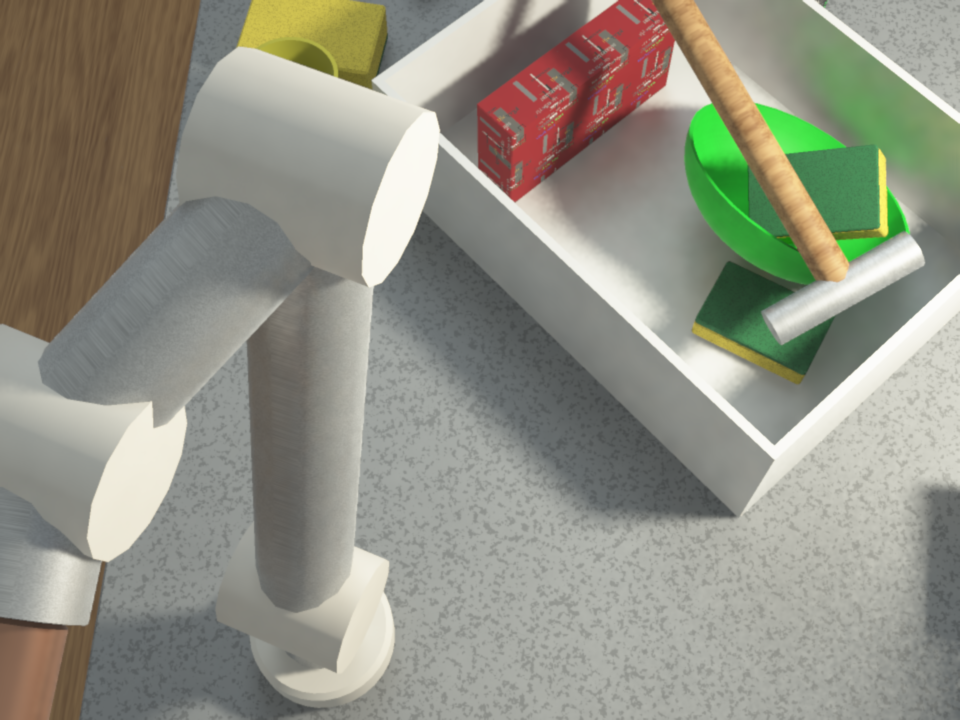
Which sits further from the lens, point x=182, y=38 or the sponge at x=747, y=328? point x=182, y=38
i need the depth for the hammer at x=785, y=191 0.866 meters
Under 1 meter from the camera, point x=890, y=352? yes
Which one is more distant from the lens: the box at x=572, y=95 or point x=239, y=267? the box at x=572, y=95
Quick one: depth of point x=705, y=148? 0.996 meters
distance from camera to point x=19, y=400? 0.488 meters
